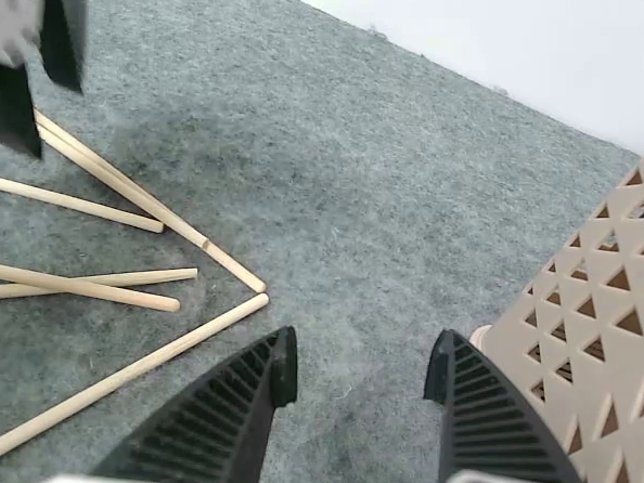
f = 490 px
Query: Distance, the spot at pixel (414, 480) to the spot at pixel (448, 155)?
A. 348 mm
B. 175 mm
Result: B
Query: checking depth order, the spot at pixel (492, 103) or the spot at pixel (414, 480) nearer the camera?
A. the spot at pixel (492, 103)
B. the spot at pixel (414, 480)
Result: B
Query: From the camera, how far is the spot at pixel (448, 155)?
A. 131 mm
B. 28 mm
C. 61 mm
D. 282 mm
Result: D
